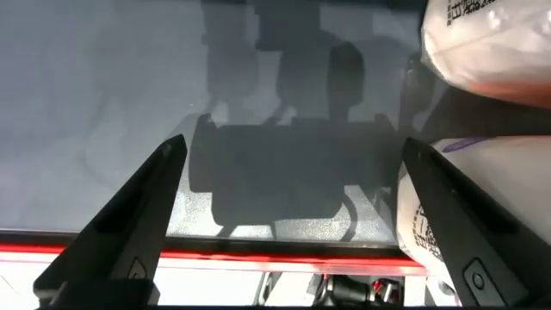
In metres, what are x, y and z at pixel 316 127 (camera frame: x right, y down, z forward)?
(0.023, -0.018, 0.156)

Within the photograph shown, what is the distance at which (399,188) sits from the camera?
15.6cm

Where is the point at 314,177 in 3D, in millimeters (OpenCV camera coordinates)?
(23, 10, 159)

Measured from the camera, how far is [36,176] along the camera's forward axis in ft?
0.484

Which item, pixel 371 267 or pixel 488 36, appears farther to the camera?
pixel 371 267

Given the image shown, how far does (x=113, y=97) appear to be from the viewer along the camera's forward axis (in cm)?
14.8

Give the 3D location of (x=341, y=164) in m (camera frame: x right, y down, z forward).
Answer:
(0.038, 0.002, 0.159)

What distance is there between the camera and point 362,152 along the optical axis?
6.27 inches

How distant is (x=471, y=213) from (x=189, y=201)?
12.8cm

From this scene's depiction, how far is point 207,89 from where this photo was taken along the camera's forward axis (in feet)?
0.494

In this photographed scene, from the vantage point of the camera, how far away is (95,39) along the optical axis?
0.146 m

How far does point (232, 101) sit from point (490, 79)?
0.398ft

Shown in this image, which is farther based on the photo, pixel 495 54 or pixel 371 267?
pixel 371 267

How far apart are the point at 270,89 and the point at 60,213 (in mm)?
129

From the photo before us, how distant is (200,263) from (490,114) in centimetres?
18.5

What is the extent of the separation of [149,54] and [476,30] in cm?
15.2

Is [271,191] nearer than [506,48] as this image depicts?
No

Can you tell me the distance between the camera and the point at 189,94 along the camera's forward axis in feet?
0.493

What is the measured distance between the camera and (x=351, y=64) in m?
0.154

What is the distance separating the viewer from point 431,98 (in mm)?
159

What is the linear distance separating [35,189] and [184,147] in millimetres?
87
